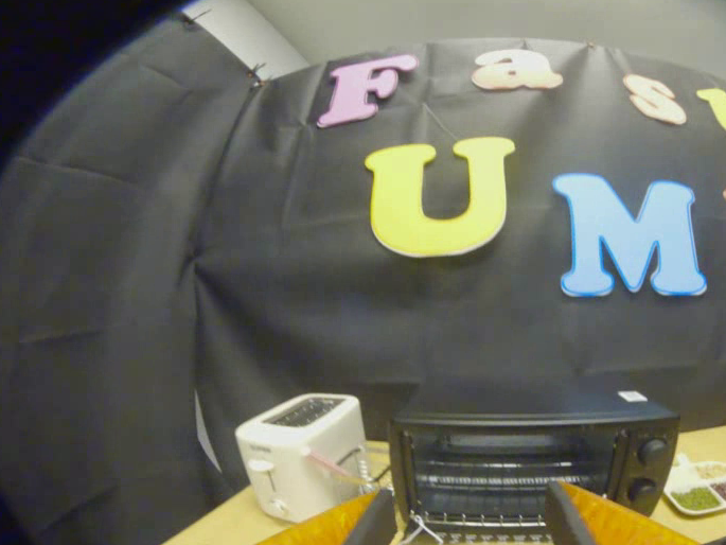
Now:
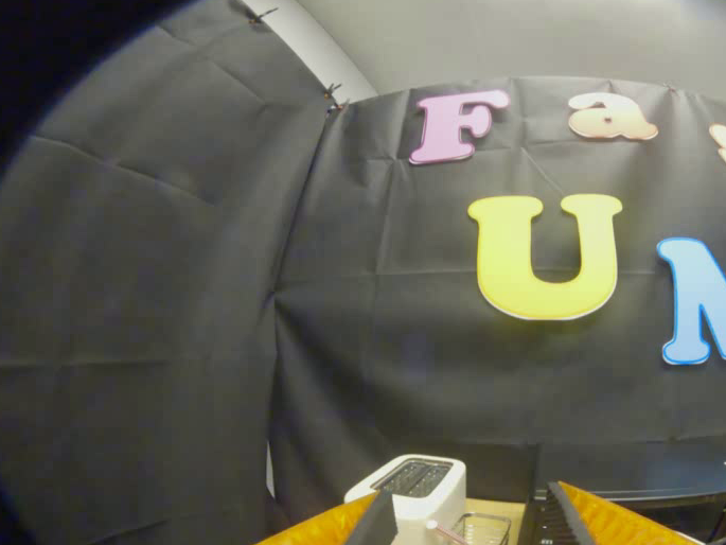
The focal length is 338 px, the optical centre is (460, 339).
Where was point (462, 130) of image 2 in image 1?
[368, 93]
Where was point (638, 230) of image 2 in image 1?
[535, 169]
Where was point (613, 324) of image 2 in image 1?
[509, 260]
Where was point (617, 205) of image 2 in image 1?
[510, 145]
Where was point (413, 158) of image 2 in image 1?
[321, 122]
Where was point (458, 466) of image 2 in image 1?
[350, 401]
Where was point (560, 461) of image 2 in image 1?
[443, 390]
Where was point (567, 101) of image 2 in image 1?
[475, 59]
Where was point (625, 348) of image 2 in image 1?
[523, 282]
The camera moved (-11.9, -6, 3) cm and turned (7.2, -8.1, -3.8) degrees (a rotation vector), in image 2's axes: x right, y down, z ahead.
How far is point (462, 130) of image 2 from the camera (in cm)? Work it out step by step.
Match in image 1: (368, 93)
Lens distortion: too large to triangulate
Depth: about 88.4 cm
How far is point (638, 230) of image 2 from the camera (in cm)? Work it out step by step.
Match in image 1: (535, 169)
Lens distortion: too large to triangulate
Depth: about 67.0 cm
